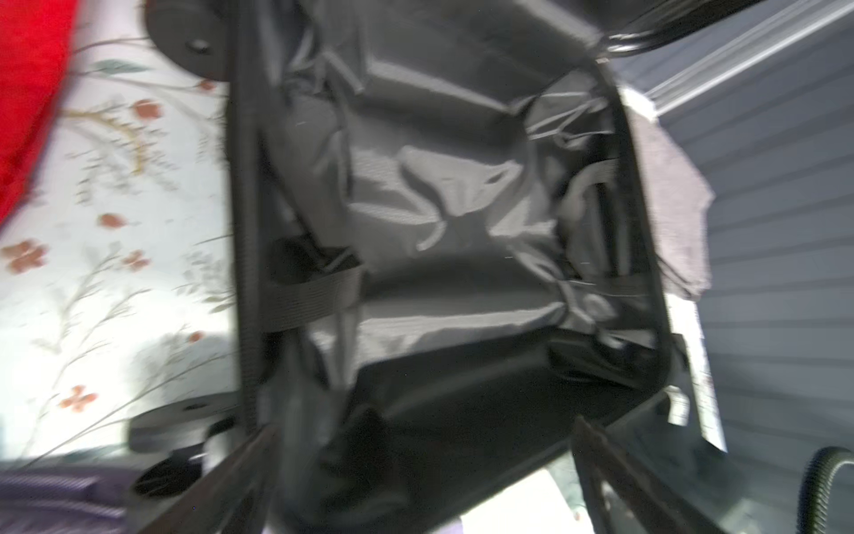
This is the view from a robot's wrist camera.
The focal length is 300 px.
<question>Would the hand remain short of the purple garment near (93,490) following a 0.073 m forward move along its axis?</question>
<answer>nope</answer>
<question>The purple garment near (93,490): left or right of the hand?</question>
<answer>left</answer>
